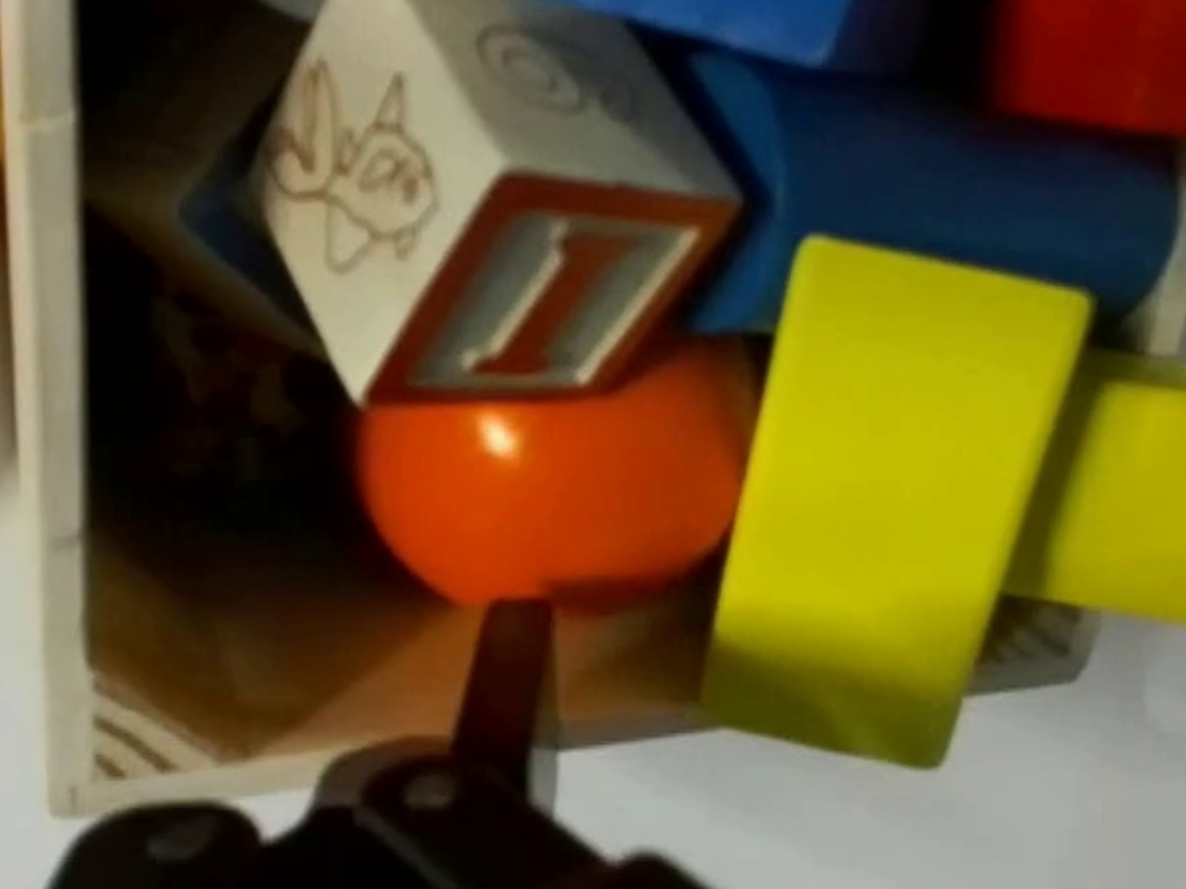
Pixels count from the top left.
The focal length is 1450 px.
(1) Grasp planning: width of the yellow block @ (x=924, y=362)?
Solution: Best guess: 0.029 meters.
(2) Find the distance between the yellow block @ (x=924, y=362) and the lettered block @ (x=493, y=190).
Solution: Somewhere around 0.049 meters.
(3) what is distance of the yellow block @ (x=924, y=362) to the camera
Solution: Estimated at 0.143 meters.
